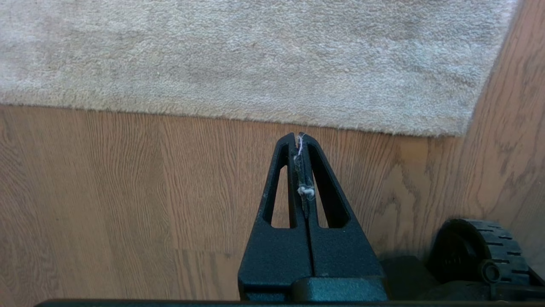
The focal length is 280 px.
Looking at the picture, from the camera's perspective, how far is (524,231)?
1.659 feet

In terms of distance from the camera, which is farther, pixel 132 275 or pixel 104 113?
pixel 132 275

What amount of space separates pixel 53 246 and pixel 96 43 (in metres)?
0.442

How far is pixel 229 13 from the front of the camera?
369 mm

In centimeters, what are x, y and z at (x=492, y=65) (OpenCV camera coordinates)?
(31.3, -13.3, 38.9)

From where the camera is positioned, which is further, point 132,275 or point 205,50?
point 132,275

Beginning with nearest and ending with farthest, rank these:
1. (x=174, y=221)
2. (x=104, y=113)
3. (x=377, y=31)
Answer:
(x=377, y=31) → (x=104, y=113) → (x=174, y=221)

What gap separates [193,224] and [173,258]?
0.342 ft

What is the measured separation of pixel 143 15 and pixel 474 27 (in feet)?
1.460

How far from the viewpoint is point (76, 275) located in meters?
0.602

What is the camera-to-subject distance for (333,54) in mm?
384

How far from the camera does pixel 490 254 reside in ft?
1.279

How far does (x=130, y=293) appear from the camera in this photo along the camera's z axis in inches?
24.14

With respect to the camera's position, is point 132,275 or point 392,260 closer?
point 392,260

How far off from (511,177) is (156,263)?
0.682 meters

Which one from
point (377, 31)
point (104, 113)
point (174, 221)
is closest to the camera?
point (377, 31)

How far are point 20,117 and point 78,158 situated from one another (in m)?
0.109

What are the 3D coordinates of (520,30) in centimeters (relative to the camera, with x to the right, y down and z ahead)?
(33.7, -17.4, 37.3)

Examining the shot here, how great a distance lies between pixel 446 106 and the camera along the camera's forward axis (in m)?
0.398

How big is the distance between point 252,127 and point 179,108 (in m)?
0.116

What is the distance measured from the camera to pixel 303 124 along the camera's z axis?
0.428m

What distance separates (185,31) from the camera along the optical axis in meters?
0.381

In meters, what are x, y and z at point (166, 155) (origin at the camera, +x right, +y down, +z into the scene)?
(-0.181, -0.005, 0.470)
